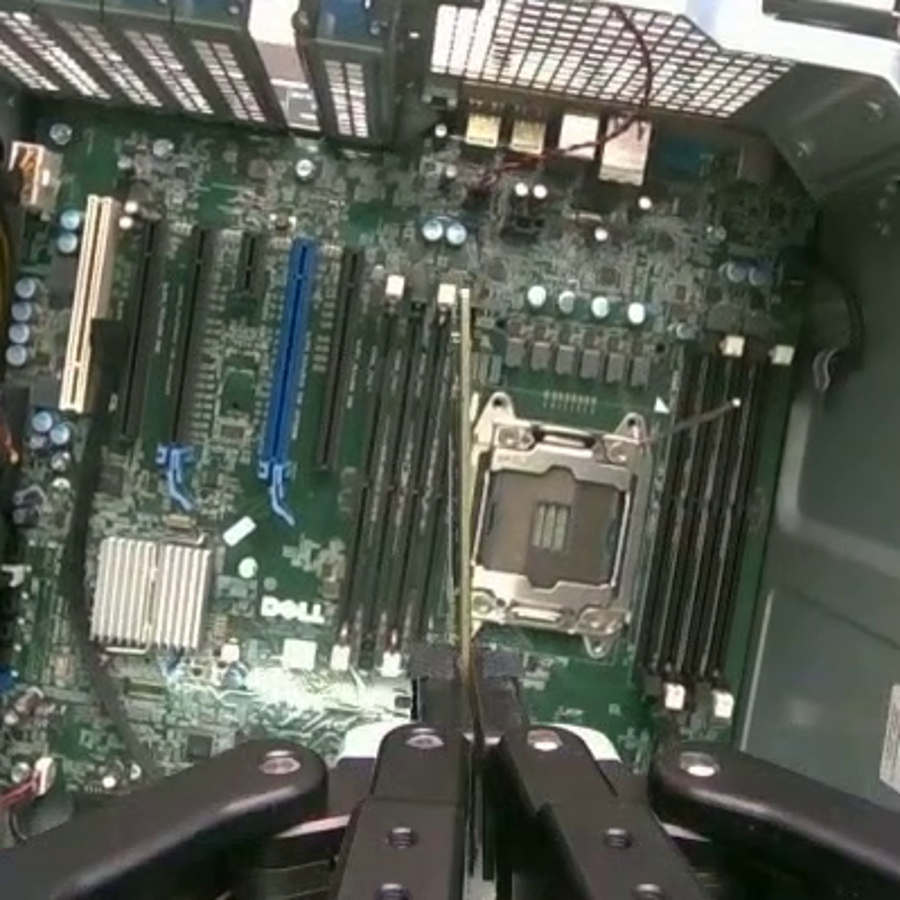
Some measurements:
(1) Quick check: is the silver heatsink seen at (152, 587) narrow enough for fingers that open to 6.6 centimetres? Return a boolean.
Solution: true
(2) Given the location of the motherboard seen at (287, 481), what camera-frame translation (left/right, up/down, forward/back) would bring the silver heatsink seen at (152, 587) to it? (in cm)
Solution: right 5.5; up 4.3; forward 0.4
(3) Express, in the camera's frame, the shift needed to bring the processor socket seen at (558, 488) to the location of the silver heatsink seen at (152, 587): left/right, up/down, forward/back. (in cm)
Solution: left 16.6; down 4.0; back 0.4
